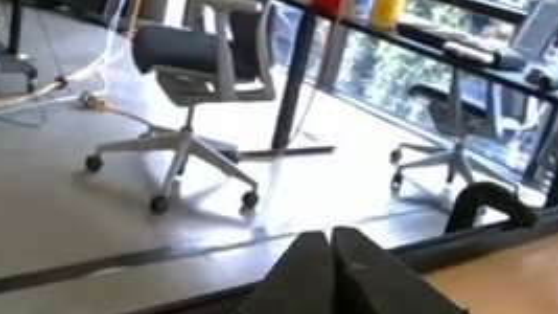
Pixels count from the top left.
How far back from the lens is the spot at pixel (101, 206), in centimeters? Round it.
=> 225 cm
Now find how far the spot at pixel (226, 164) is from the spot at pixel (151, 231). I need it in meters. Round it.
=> 0.51 m
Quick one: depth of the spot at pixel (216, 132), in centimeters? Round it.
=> 312 cm
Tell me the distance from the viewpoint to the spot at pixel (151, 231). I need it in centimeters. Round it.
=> 217 cm
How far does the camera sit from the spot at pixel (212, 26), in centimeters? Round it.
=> 254 cm
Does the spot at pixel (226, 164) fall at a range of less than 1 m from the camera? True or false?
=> false
